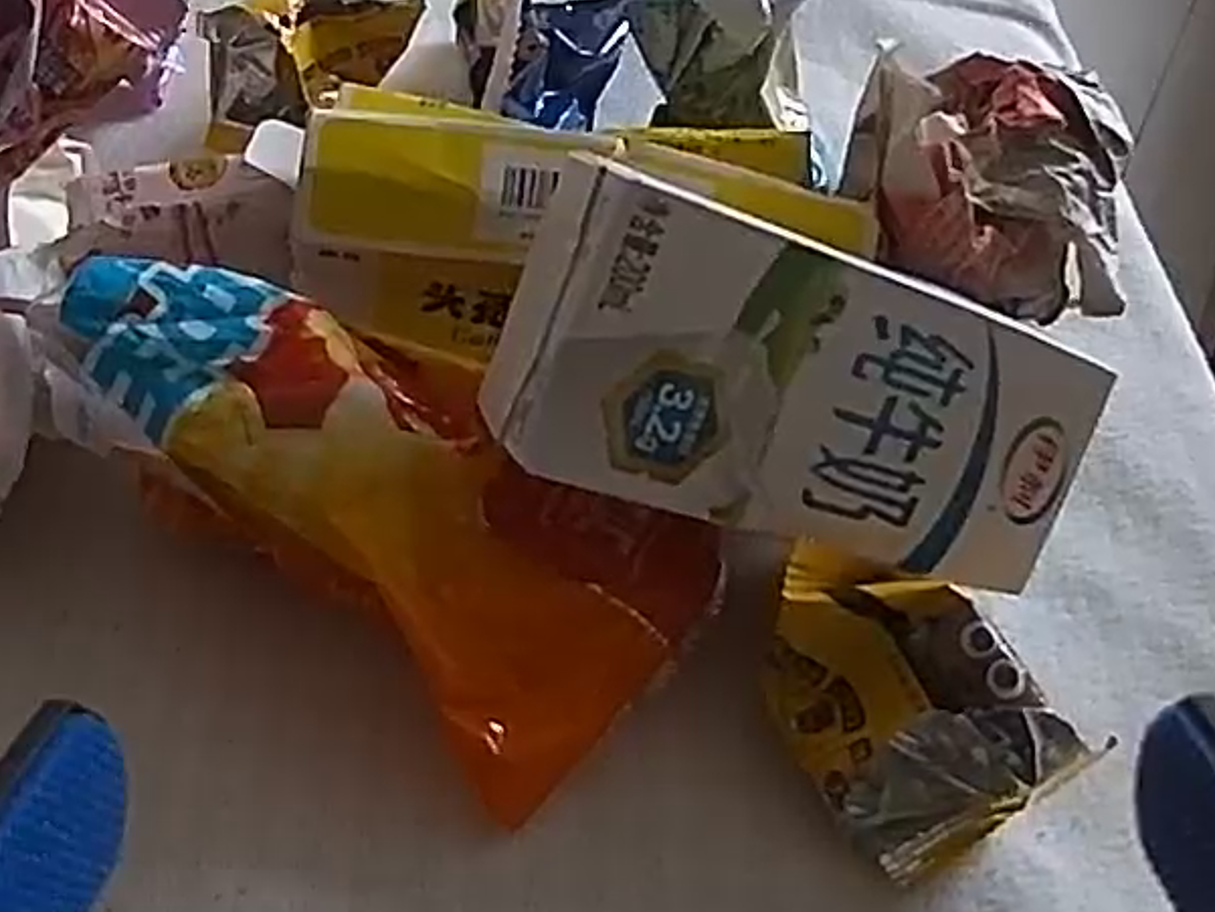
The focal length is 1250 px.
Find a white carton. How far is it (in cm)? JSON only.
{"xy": [692, 354], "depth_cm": 20.7}
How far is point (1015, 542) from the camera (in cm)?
23.9
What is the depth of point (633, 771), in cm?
22.8
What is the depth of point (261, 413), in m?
0.217
